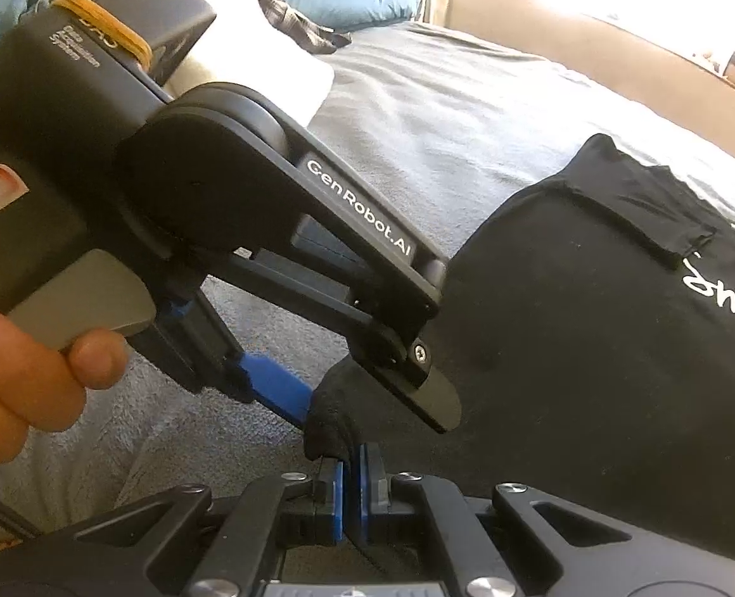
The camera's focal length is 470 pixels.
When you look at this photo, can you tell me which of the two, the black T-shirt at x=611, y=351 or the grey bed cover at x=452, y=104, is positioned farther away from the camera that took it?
the grey bed cover

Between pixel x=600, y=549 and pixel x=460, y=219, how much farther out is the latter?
~27.8 cm

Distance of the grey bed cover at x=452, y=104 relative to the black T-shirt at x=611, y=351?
~39.0 cm

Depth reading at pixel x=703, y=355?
~26.7 cm

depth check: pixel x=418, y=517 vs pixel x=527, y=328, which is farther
pixel x=527, y=328

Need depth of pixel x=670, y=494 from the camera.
~19.0 cm

